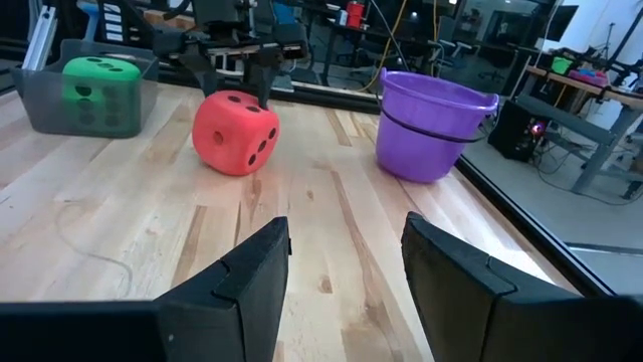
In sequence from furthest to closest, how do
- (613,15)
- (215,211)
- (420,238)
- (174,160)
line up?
(613,15) > (174,160) > (215,211) > (420,238)

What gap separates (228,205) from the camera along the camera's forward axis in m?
0.36

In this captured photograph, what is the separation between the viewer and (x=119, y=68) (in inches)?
16.58

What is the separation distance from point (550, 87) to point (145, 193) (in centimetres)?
390.8

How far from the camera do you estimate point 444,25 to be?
426.3 centimetres

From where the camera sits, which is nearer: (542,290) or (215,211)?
(542,290)

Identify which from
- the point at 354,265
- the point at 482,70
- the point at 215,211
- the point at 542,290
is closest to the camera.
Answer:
the point at 542,290

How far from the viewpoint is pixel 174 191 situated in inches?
14.29

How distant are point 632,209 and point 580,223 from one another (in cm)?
83.9

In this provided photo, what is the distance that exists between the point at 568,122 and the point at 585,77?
1.352 ft

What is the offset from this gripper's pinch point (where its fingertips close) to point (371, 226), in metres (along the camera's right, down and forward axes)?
(0.051, 0.038, 0.268)

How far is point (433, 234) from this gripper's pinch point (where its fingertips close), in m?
0.03

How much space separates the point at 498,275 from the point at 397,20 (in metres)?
4.17

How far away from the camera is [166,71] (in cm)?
67.1

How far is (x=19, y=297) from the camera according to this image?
22.7 cm

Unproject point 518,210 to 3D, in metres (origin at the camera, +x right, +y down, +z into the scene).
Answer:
(0.274, 0.045, 0.441)

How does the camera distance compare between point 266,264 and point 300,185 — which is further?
point 300,185

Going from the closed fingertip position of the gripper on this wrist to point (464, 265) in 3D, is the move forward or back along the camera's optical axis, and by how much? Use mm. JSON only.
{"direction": "back", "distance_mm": 39}

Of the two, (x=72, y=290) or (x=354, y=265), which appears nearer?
(x=72, y=290)

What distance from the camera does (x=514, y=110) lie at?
3.13 metres

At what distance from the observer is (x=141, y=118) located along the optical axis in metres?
0.45

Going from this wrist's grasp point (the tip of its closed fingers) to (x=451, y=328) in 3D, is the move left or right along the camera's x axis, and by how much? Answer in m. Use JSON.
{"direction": "right", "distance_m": 0.020}

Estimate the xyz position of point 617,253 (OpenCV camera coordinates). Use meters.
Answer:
(1.882, 0.478, 2.029)

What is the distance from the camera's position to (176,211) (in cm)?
33.4

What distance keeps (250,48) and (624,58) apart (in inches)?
165.10

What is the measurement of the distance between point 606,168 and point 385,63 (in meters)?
2.52

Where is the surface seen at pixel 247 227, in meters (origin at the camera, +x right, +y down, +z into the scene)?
(-0.072, 0.051, 0.335)
